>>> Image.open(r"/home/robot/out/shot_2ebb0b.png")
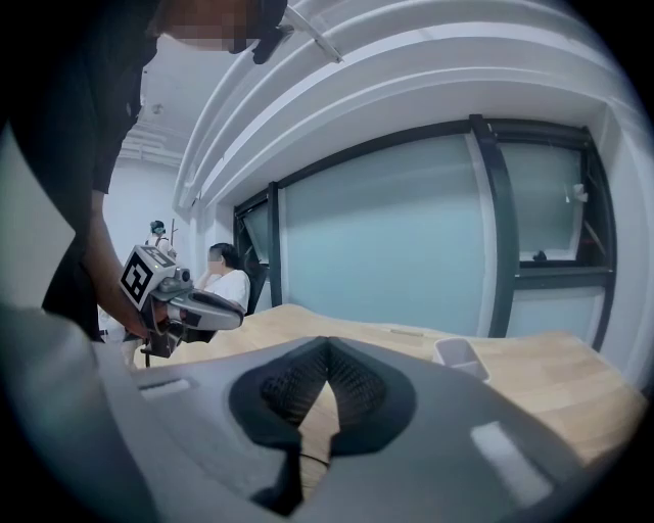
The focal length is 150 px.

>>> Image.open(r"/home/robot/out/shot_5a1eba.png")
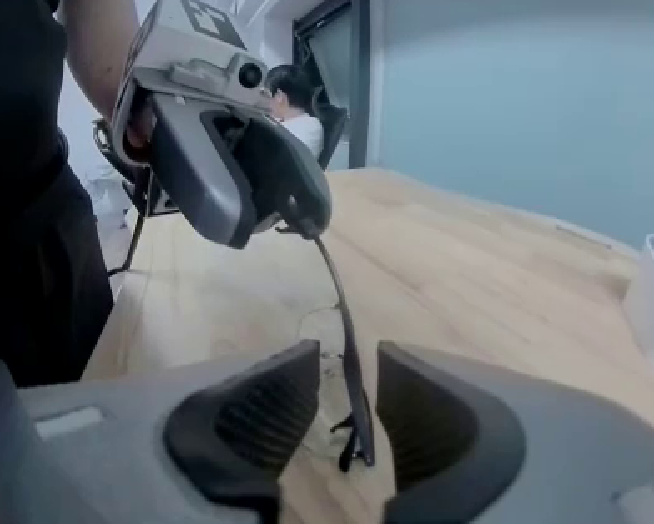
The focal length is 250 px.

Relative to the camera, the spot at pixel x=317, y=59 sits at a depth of 1667 mm.
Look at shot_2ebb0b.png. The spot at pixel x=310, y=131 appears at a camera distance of 800 mm.
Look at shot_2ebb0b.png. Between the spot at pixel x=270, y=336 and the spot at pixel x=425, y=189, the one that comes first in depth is the spot at pixel x=270, y=336.
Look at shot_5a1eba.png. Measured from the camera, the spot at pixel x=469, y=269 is 299 mm away.
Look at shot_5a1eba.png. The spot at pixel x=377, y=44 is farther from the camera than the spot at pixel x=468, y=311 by 819 mm.
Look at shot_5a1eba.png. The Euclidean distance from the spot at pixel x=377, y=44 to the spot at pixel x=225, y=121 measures 1478 mm.
